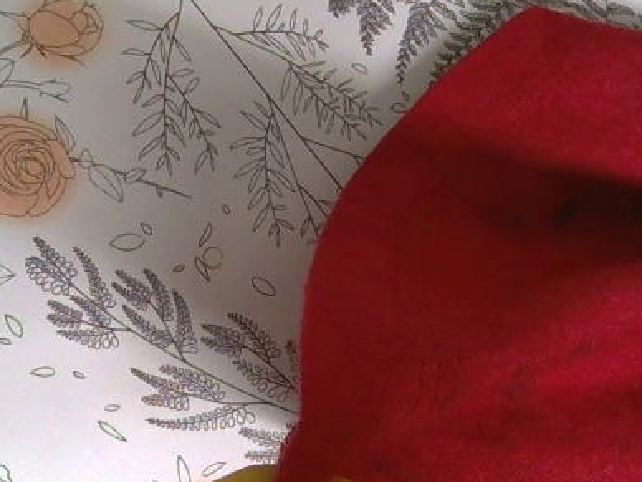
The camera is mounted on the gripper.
How far is point (186,204) from me, looking through this camera? In mm, please. A rough figure will do.
177
Depth estimate for point (497,101), please. In mm, please. A rough figure will do.
183
How far from the camera would you say point (23,345) is? In mm, please. A rough figure will do.
161
What depth would a depth sensor at the camera report for point (67,141)? In mm, please. A rough figure will do.
168
Estimate the camera's range to point (297,116). In mm, please. A rough figure will do.
189
From where this photo was taken, how far away is point (80,57)? In mm, please. A rough figure will do.
171
